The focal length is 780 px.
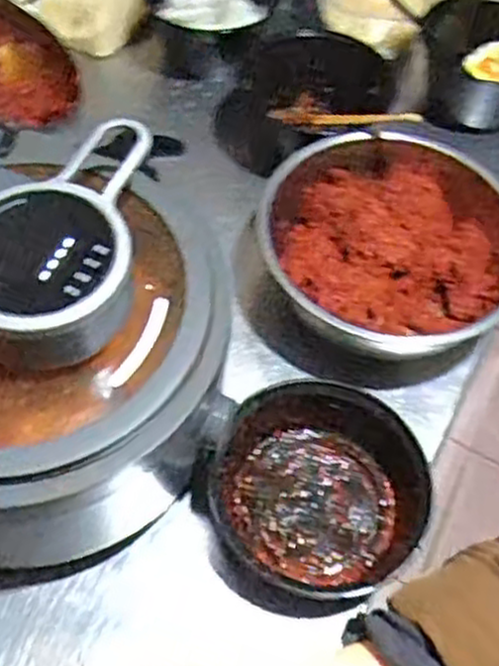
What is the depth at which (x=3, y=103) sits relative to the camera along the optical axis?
2.620 ft

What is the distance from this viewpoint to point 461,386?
749mm

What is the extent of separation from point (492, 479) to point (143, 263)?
4.086 feet

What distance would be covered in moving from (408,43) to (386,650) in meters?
0.799

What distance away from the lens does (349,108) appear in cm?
90.7

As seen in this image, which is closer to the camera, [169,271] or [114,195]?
[114,195]

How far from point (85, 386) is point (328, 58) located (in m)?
0.536

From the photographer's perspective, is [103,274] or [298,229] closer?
[103,274]

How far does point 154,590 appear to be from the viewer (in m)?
0.724

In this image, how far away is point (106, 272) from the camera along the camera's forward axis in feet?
1.601

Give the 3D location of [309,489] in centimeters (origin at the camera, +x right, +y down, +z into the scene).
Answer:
(4.9, 12.8, 67.4)

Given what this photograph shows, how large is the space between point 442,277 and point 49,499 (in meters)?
0.443

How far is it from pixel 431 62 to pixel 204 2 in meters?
0.312

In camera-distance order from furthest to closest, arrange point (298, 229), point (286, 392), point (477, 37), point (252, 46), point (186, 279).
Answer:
point (477, 37)
point (252, 46)
point (298, 229)
point (286, 392)
point (186, 279)

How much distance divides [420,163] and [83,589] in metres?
0.510

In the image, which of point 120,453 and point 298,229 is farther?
point 298,229

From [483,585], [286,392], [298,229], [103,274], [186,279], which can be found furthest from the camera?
[298,229]

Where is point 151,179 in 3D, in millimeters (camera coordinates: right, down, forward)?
(-78, -123, 609)

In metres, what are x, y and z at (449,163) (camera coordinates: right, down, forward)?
(0.205, -0.175, 0.797)

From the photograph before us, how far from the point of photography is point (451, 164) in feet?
2.616

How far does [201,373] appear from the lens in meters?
0.533

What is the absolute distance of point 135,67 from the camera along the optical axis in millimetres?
934

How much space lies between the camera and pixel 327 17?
988 millimetres
